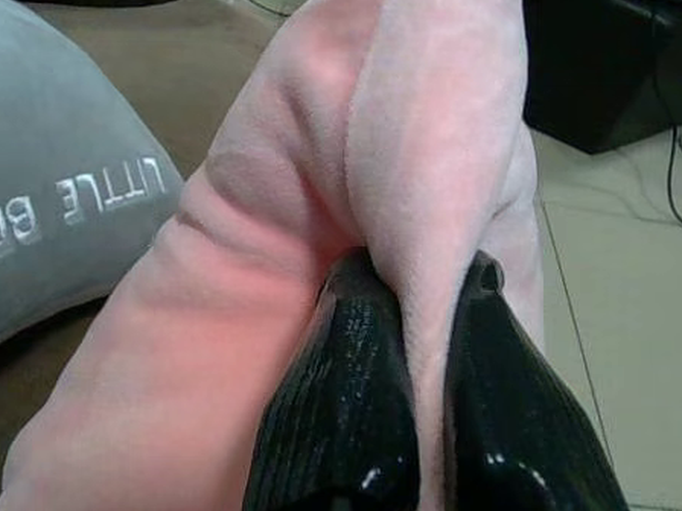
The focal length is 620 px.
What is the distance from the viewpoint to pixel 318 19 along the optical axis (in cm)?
11.0

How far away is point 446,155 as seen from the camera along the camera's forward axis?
3.31 inches

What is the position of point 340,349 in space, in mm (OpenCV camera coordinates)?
(0, 10, 67)

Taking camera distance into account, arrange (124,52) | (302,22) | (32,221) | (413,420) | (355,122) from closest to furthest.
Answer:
(413,420), (355,122), (302,22), (32,221), (124,52)

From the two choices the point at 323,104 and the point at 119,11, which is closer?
the point at 323,104

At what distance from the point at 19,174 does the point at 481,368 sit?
0.940 ft

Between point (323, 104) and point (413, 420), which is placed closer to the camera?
point (413, 420)

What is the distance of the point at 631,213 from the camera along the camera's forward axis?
1.201 metres

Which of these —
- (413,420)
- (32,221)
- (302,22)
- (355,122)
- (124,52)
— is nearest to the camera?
(413,420)

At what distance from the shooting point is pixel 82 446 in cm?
11.8

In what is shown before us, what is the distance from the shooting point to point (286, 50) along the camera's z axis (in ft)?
0.370

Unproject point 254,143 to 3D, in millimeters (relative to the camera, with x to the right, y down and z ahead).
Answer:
(-16, -21, 114)

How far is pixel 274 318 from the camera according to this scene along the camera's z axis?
115 millimetres

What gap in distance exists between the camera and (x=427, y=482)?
2.64 inches

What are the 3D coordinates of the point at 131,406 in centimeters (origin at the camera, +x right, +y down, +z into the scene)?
(-3.9, 2.8, 11.7)

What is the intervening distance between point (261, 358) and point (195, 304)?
18 millimetres

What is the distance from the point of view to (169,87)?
54.6 centimetres

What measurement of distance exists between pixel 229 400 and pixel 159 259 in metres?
0.036

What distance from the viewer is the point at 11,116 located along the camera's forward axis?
0.971 ft

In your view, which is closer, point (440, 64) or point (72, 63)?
point (440, 64)

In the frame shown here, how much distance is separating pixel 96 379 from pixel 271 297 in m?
0.041

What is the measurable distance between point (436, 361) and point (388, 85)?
43mm

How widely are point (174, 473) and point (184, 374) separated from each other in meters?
0.017
